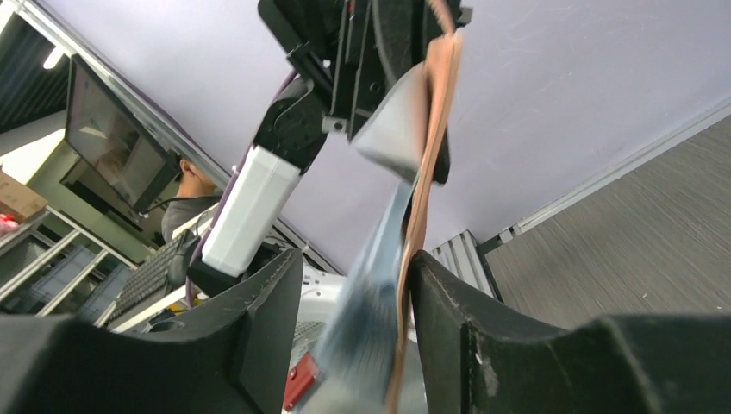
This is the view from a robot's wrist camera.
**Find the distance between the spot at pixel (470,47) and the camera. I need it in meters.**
0.607 meters.

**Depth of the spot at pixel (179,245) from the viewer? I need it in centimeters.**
69.3 centimeters.

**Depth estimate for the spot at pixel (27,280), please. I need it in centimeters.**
315.4 centimeters.

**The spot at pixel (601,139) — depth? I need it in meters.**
0.680 meters.

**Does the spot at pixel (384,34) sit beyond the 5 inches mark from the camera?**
Yes.

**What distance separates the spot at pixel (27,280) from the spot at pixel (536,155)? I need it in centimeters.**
408.2 centimeters.

